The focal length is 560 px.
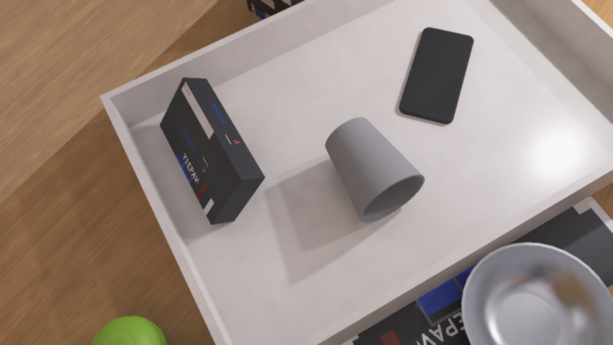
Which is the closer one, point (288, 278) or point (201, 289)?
point (201, 289)

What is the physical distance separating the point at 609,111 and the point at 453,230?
0.897 feet

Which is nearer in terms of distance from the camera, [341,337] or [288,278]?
[341,337]

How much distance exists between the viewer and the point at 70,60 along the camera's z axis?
5.546ft

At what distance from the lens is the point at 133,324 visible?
576 millimetres

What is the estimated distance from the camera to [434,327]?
2.027 feet

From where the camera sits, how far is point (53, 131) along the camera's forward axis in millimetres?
1576

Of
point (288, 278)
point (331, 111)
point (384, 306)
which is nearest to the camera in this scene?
point (384, 306)

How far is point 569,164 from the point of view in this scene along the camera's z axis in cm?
69.6

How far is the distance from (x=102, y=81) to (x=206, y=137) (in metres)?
1.124

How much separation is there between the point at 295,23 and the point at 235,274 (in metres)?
0.349

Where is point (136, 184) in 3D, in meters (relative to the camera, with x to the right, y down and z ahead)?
(-0.221, 0.016, 0.724)

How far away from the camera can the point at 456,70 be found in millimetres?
762

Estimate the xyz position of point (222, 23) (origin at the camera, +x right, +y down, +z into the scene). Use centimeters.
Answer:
(-12.8, -22.5, 84.1)

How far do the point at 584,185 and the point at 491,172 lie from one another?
0.385 feet

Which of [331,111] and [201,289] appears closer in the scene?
[201,289]

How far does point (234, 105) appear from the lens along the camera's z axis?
0.768 metres

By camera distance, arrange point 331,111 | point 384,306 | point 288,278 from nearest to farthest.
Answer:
point 384,306
point 288,278
point 331,111

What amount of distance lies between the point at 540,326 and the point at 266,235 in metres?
0.325

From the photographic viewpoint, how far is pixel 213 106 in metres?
0.678

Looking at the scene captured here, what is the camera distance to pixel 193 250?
0.674 metres

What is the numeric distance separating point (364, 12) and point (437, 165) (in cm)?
26.9

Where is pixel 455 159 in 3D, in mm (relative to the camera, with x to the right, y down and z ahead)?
(191, -16, 708)
